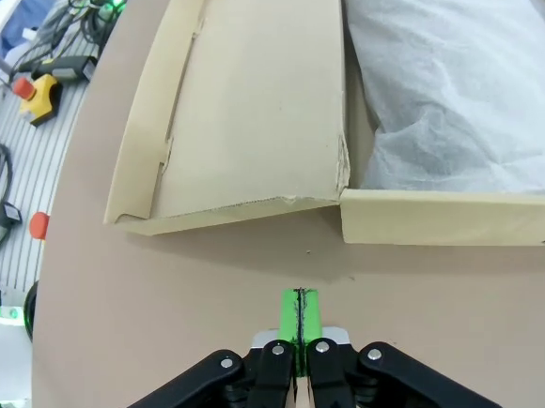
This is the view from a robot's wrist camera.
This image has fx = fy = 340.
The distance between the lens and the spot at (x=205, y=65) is 13.3 inches.
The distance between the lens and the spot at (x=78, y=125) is 14.8 inches.
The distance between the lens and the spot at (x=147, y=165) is 12.1 inches.
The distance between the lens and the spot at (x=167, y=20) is 13.5 inches.
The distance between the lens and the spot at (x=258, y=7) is 12.2 inches.
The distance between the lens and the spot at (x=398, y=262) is 9.8 inches.
